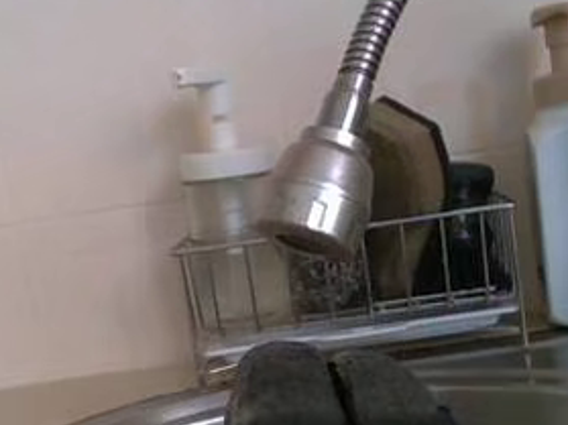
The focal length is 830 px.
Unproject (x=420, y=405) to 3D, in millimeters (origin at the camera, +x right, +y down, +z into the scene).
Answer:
(13, 18, 78)

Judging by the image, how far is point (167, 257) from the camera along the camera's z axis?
55.4cm

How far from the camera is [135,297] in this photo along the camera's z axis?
55.8cm

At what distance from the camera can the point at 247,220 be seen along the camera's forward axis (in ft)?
1.66

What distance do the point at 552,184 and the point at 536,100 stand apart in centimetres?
5.6

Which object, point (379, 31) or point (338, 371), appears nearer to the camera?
point (338, 371)

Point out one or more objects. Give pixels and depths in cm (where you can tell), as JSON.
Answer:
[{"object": "white pump soap dispenser", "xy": [218, 173], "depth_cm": 49.1}, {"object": "wire sink caddy", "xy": [355, 295]}]

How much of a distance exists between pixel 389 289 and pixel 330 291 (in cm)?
3.5

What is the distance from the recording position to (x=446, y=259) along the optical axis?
1.565 feet

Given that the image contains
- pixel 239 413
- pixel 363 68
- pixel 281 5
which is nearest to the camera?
pixel 239 413

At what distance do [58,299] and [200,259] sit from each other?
0.380 ft

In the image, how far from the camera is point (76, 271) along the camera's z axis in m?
0.56

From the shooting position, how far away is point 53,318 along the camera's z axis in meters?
0.56

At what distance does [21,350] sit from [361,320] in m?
0.24

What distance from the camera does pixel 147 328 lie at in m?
0.56

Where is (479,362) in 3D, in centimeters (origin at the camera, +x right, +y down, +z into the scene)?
(11.1, 8.5, 46.5)

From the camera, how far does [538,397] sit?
423 mm
